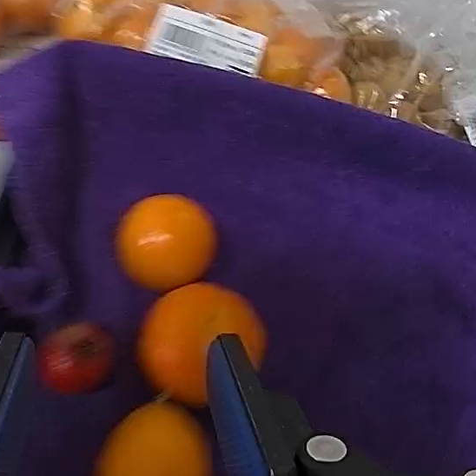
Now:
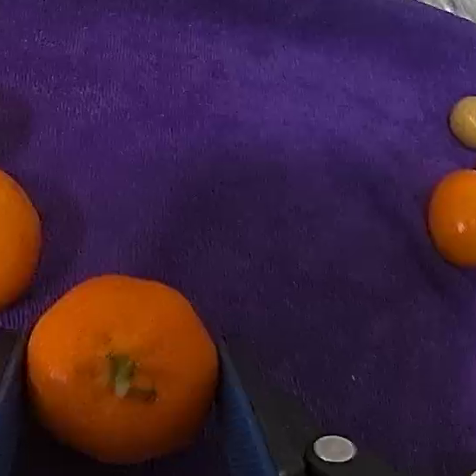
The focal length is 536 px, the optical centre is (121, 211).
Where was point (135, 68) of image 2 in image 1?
[301, 209]
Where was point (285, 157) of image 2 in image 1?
[405, 290]
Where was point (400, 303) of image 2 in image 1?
out of view
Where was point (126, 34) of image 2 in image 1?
[293, 178]
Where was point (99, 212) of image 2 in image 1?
[283, 327]
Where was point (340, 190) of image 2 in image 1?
[442, 317]
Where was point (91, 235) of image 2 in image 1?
[278, 344]
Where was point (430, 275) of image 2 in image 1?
out of view
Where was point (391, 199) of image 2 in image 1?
out of view
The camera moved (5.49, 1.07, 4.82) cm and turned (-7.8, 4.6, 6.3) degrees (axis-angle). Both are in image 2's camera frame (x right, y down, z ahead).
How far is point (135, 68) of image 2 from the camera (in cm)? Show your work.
In image 1: (301, 209)
Lens distortion: too large to triangulate
Depth: about 18.8 cm
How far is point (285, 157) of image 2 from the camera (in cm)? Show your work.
In image 1: (405, 290)
Lens distortion: too large to triangulate
Depth: about 17.8 cm
